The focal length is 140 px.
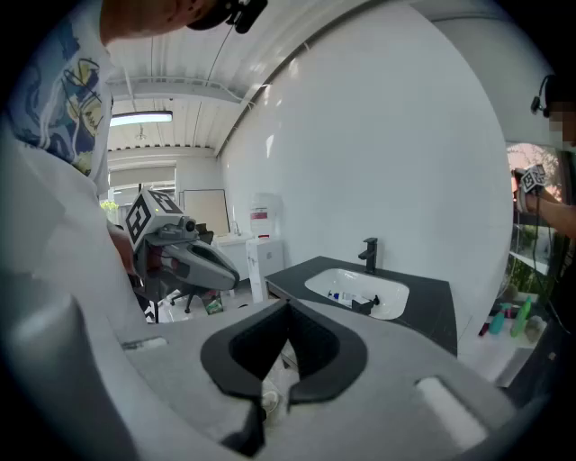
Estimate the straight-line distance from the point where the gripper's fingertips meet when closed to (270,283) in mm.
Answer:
600

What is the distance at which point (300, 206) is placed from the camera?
3.571ft

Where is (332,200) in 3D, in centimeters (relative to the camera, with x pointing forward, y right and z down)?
(85.5, 28.2, -19.7)

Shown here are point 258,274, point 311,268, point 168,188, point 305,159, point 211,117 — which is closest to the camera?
point 311,268

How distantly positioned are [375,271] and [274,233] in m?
0.92

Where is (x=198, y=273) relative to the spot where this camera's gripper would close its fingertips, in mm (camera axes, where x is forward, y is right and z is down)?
(29, -97, -4)

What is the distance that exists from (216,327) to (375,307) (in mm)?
720

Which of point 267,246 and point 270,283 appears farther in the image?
point 267,246

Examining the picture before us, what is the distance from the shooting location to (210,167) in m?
2.80

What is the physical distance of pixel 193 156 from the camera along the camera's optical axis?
2.57 meters

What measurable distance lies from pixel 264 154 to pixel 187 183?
2298mm

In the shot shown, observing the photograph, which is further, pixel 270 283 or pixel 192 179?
pixel 192 179

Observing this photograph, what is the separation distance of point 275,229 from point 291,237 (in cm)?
19.9

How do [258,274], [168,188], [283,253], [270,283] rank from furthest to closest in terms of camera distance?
1. [168,188]
2. [283,253]
3. [258,274]
4. [270,283]

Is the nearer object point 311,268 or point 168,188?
point 311,268

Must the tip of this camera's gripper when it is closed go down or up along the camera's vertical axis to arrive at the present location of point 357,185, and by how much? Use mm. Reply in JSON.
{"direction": "up", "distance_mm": 314}

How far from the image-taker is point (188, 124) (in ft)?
5.67

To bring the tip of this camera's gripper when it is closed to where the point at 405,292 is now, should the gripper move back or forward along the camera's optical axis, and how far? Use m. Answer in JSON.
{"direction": "forward", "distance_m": 0.333}

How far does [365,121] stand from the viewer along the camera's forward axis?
0.59 metres

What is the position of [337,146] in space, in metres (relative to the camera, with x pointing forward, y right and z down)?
(0.759, 0.309, -0.536)

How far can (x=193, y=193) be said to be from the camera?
2501mm

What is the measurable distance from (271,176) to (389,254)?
1.23 m

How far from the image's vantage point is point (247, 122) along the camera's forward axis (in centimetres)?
166.0

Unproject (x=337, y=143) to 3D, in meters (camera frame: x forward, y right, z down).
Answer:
(0.759, 0.305, -0.556)

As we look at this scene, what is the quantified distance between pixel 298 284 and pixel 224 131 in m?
2.86

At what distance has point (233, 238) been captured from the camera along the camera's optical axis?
6.225 feet

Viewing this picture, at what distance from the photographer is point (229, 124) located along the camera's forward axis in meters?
1.89
